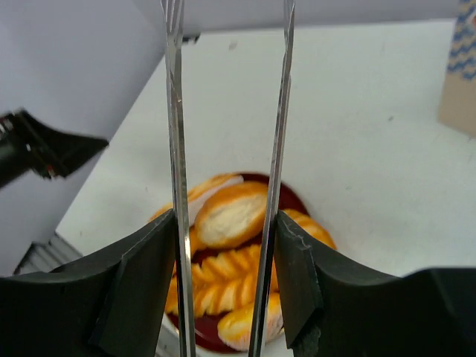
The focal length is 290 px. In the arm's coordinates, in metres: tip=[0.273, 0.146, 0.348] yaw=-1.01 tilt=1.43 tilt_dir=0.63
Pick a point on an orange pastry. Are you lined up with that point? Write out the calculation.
Orange pastry: at (305, 221)
Where the gripper would land if it went straight down: (341, 302)
Offset right in the image ~ -0.022 m
Offset up in the image ~ 0.101 m
Image right, in the arm's axes = (cos(yaw), sin(yaw)) = (cos(-1.01), sin(-1.01)) = (0.532, -0.847)
Image up, in the arm's axes = (-sin(yaw), cos(yaw)) = (0.847, 0.532)
Move = offset right * image right + offset up * image up = -0.022 * (0.532, -0.847) + 0.101 * (0.847, 0.532) = (0.074, 0.072) m
New position = tip + move = (0.273, 0.146) + (0.074, 0.072) = (0.347, 0.218) m
Length of the move = sqrt(0.074**2 + 0.072**2) = 0.103 m
Lined up (within 0.02 m)? 0.103 >= 0.02, so no
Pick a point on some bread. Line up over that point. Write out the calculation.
Bread: at (230, 219)
Where the gripper would land if it went straight down: (341, 302)
Offset right in the image ~ -0.131 m
Offset up in the image ~ 0.117 m
Image right, in the arm's axes = (cos(yaw), sin(yaw)) = (cos(-1.01), sin(-1.01)) = (0.532, -0.847)
Image up, in the arm's axes = (-sin(yaw), cos(yaw)) = (0.847, 0.532)
Move = offset right * image right + offset up * image up = -0.131 * (0.532, -0.847) + 0.117 * (0.847, 0.532) = (0.029, 0.173) m
New position = tip + move = (0.273, 0.146) + (0.029, 0.173) = (0.302, 0.319) m
Length of the move = sqrt(0.029**2 + 0.173**2) = 0.175 m
Already lined up (within 0.02 m)? 0.175 >= 0.02, so no
